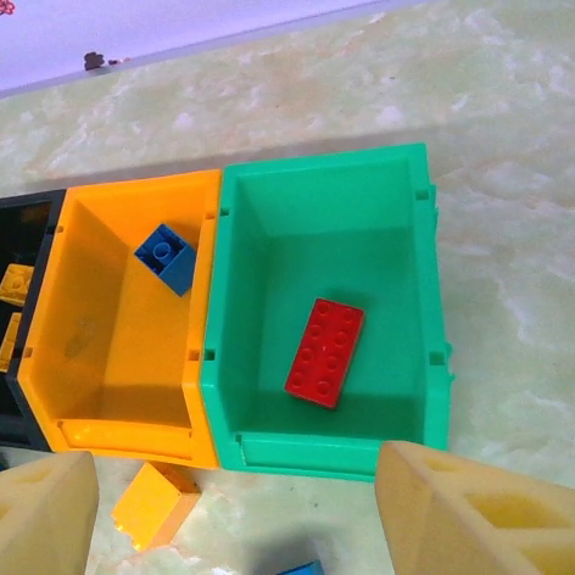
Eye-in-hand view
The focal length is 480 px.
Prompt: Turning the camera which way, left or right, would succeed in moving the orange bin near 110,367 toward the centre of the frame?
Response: left

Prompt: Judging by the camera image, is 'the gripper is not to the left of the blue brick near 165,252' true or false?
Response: true

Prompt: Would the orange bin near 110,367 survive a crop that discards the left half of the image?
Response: no

